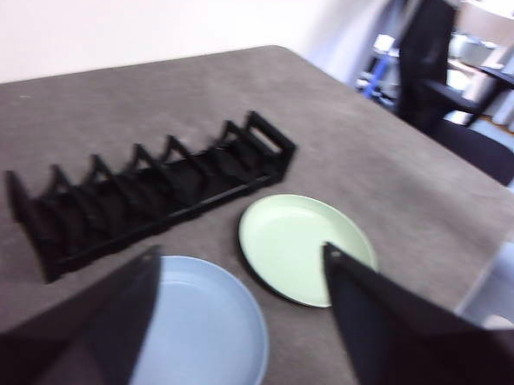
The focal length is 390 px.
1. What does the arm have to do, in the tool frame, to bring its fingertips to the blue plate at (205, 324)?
4.2 cm to the left, then 24.9 cm down, then 25.4 cm forward.
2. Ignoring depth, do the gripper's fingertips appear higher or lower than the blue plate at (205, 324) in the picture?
Higher.
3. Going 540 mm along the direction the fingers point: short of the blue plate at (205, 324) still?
No.
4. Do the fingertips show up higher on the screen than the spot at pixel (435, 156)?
No.
